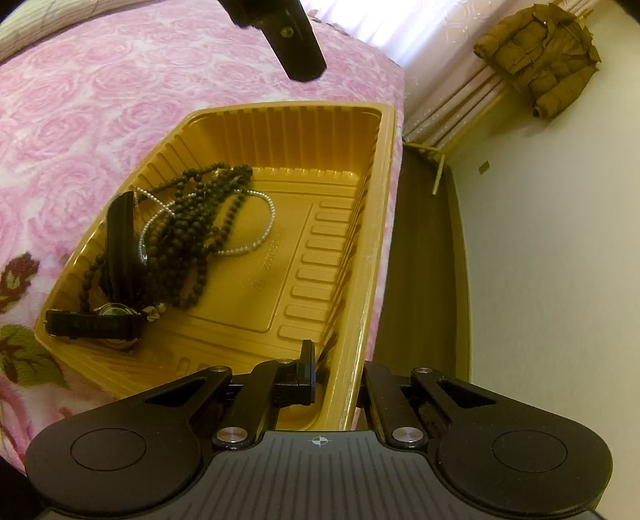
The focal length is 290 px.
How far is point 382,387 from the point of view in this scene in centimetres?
8.0

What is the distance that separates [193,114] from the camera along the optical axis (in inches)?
10.12

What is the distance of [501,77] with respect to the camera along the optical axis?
1.189m

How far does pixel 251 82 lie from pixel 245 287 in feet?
1.400

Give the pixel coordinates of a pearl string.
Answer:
[273, 211]

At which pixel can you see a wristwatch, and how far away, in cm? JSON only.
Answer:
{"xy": [108, 320], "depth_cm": 14.2}

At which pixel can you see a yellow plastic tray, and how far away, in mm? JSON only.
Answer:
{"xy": [280, 110], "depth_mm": 222}

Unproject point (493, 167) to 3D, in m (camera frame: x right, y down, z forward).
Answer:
(1.041, -0.649, 1.476)

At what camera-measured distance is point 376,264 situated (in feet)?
0.417

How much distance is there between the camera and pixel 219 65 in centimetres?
43.1

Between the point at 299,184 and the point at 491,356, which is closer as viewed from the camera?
the point at 299,184

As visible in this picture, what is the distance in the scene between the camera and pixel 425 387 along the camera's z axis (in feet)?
0.246

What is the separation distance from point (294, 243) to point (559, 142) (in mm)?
1581

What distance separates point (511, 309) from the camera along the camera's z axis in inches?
40.59

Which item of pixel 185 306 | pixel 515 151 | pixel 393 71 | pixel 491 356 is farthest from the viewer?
pixel 515 151

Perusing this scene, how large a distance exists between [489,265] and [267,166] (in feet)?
4.257

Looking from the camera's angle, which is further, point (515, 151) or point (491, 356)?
point (515, 151)

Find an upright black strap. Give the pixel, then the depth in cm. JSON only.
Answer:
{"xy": [120, 240], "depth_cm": 16.9}

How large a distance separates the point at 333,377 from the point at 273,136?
217 mm

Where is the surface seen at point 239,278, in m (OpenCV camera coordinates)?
(-0.058, 0.001, 0.215)

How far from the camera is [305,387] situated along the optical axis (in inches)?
3.46
